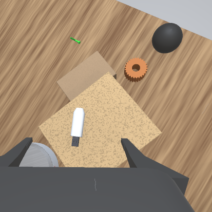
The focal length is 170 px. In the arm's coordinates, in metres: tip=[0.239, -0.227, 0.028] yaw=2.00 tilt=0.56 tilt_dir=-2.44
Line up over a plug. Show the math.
Plug: pixel (77, 126)
Spot straight below the gripper: (82, 140)
Gap right in the image ~ -0.003 m
Gap up in the image ~ 0.017 m
Image right, in the arm's axes = (cos(yaw), sin(yaw)) = (cos(2.00), sin(2.00)) = (-0.416, 0.909)
Image up, in the arm's axes = (-sin(yaw), cos(yaw)) = (-0.909, -0.416)
Move = gap right * image right + gap up * image up = -0.003 * (-0.416, 0.909) + 0.017 * (-0.909, -0.416) = (-0.014, -0.010) m
Target = tip + move = (0.239, -0.227) + (-0.014, -0.010) = (0.225, -0.237) m
Length of the move = sqrt((-0.014)**2 + (-0.010)**2) = 0.017 m
Already lined up (within 0.02 m)? 0.017 < 0.02, so yes
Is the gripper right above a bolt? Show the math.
Bolt: pixel (75, 40)
Spot straight below the gripper: (82, 140)
Gap right in the image ~ -0.026 m
Gap up in the image ~ 0.179 m
Image right, in the arm's axes = (cos(yaw), sin(yaw)) = (cos(2.00), sin(2.00)) = (-0.416, 0.909)
Image up, in the arm's axes = (-sin(yaw), cos(yaw)) = (-0.909, -0.416)
Move = gap right * image right + gap up * image up = -0.026 * (-0.416, 0.909) + 0.179 * (-0.909, -0.416) = (-0.152, -0.098) m
Target = tip + move = (0.239, -0.227) + (-0.152, -0.098) = (0.087, -0.325) m
Length of the move = sqrt((-0.152)**2 + (-0.098)**2) = 0.181 m
Lined up (within 0.02 m)? 0.181 >= 0.02, so no
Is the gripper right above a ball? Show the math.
Ball: pixel (167, 38)
Spot straight below the gripper: (82, 140)
Gap right in the image ~ 0.118 m
Gap up in the image ~ 0.146 m
Image right, in the arm's axes = (cos(yaw), sin(yaw)) = (cos(2.00), sin(2.00)) = (-0.416, 0.909)
Image up, in the arm's axes = (-sin(yaw), cos(yaw)) = (-0.909, -0.416)
Move = gap right * image right + gap up * image up = 0.118 * (-0.416, 0.909) + 0.146 * (-0.909, -0.416) = (-0.182, 0.047) m
Target = tip + move = (0.239, -0.227) + (-0.182, 0.047) = (0.057, -0.180) m
Length of the move = sqrt((-0.182)**2 + 0.047**2) = 0.188 m
Lined up (within 0.02 m)? 0.188 >= 0.02, so no
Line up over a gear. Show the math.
Gear: pixel (137, 66)
Spot straight below the gripper: (82, 140)
Gap right in the image ~ 0.079 m
Gap up in the image ~ 0.119 m
Image right, in the arm's axes = (cos(yaw), sin(yaw)) = (cos(2.00), sin(2.00)) = (-0.416, 0.909)
Image up, in the arm's axes = (-sin(yaw), cos(yaw)) = (-0.909, -0.416)
Move = gap right * image right + gap up * image up = 0.079 * (-0.416, 0.909) + 0.119 * (-0.909, -0.416) = (-0.141, 0.022) m
Target = tip + move = (0.239, -0.227) + (-0.141, 0.022) = (0.098, -0.205) m
Length of the move = sqrt((-0.141)**2 + 0.022**2) = 0.143 m
Already lined up (within 0.02 m)? 0.143 >= 0.02, so no
